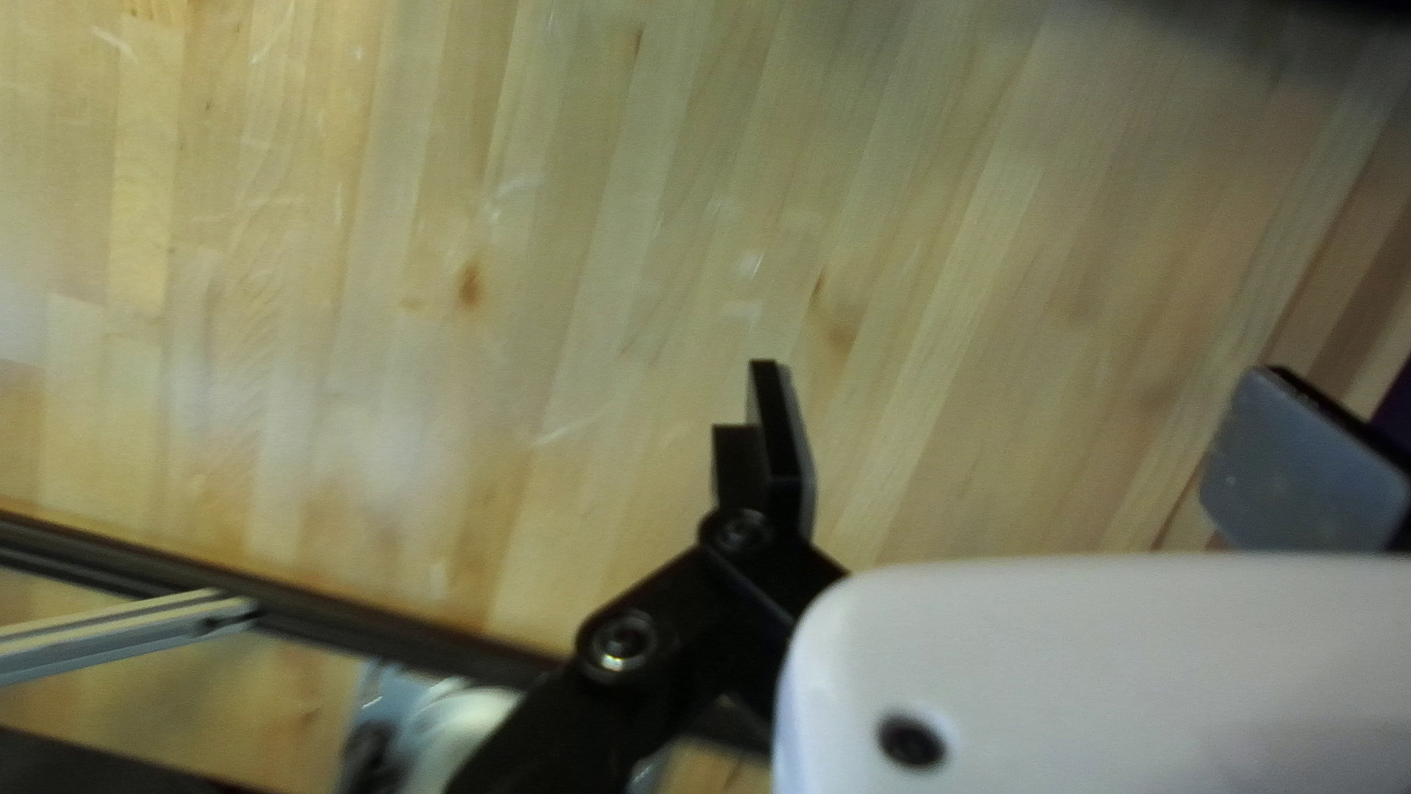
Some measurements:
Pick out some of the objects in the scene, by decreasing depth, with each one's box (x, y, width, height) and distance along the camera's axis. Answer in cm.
1. black metal rail: [0, 509, 768, 245]; 41.9 cm
2. silver metal bar: [0, 588, 258, 98]; 41.0 cm

